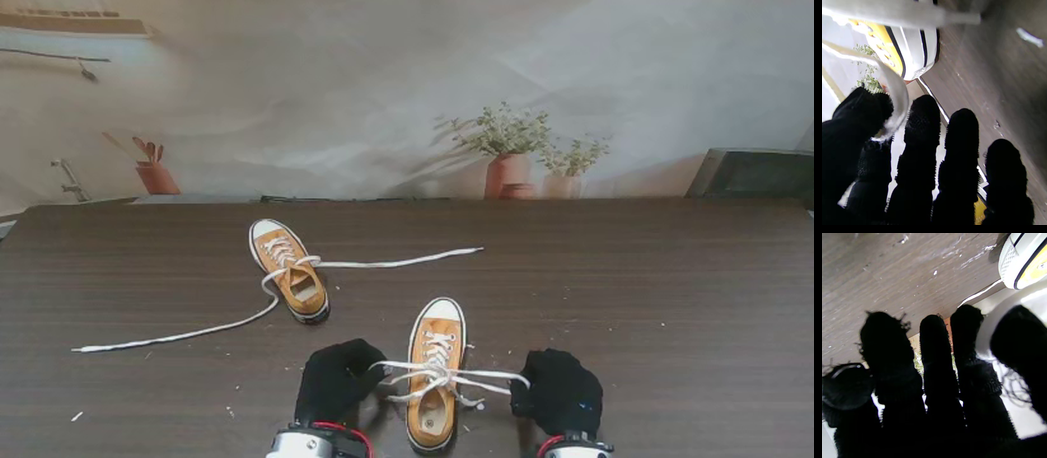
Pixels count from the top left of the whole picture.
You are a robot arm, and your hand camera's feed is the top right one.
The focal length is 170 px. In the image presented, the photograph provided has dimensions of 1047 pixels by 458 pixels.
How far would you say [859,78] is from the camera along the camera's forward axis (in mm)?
513

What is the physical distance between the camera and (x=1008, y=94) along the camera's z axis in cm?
8.7

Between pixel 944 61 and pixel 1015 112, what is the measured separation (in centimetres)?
8.5

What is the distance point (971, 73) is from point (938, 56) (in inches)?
2.39

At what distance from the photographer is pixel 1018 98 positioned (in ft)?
0.266

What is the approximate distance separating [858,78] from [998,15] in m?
0.524

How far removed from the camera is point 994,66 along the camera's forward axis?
3.35 inches

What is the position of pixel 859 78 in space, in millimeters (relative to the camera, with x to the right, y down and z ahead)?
(-237, -108, 514)

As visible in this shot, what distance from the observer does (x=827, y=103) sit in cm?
50.2

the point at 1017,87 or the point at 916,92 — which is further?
the point at 916,92

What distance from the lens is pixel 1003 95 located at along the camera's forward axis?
0.093m

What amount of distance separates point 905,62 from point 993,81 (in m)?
0.078

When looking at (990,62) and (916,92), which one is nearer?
(990,62)

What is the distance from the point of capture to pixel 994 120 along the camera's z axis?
0.125m

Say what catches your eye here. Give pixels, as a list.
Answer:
- lace [896,93]

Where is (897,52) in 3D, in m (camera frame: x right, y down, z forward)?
(-0.028, -0.046, 0.129)

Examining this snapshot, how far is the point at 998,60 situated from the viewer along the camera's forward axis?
0.079 metres
